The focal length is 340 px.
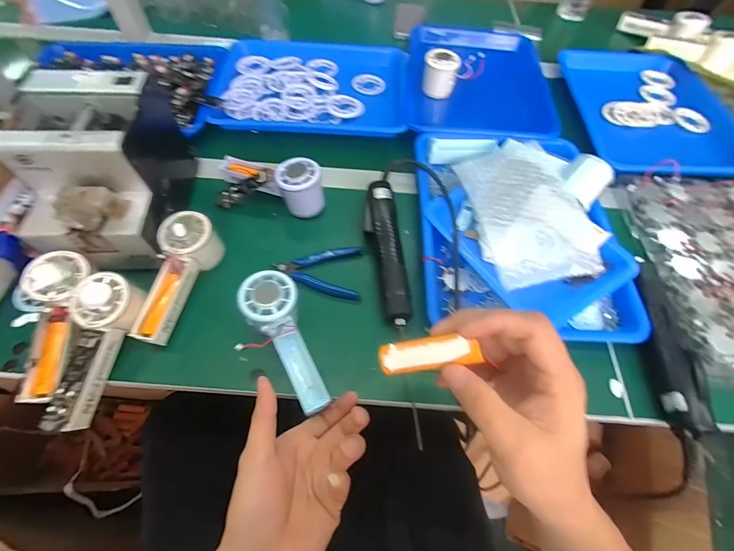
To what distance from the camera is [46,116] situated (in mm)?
388

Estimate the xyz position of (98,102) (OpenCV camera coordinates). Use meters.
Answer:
(-0.287, -0.184, 0.368)

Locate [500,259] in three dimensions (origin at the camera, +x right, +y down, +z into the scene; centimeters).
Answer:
(16.3, -2.0, 41.9)

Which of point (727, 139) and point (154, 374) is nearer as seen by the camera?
point (154, 374)

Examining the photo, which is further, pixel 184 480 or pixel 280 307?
pixel 184 480

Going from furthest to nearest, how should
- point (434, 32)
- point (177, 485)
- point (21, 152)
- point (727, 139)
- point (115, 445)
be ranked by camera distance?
point (115, 445)
point (434, 32)
point (727, 139)
point (177, 485)
point (21, 152)

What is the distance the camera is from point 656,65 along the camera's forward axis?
0.697 metres

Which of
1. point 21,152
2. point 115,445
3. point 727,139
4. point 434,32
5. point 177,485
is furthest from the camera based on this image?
point 115,445

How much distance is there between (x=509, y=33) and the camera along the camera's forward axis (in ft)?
2.345

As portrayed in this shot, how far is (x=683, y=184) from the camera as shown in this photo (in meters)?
0.521

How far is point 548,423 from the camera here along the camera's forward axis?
213mm

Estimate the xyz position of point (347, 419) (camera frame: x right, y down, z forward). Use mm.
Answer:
(-19, 140, 335)

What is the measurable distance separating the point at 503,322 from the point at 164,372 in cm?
35.7

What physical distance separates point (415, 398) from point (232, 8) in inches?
31.99

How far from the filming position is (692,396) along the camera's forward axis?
1.139 feet

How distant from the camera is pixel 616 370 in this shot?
1.286ft

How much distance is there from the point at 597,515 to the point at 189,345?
0.397 metres

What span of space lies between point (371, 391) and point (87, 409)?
0.302 metres

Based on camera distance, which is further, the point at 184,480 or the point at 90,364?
the point at 184,480

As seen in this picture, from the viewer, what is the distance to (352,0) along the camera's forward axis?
2.689ft

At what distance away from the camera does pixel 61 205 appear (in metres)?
0.357

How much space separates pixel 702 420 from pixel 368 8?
3.161 ft

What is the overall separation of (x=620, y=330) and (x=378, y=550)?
0.391 meters
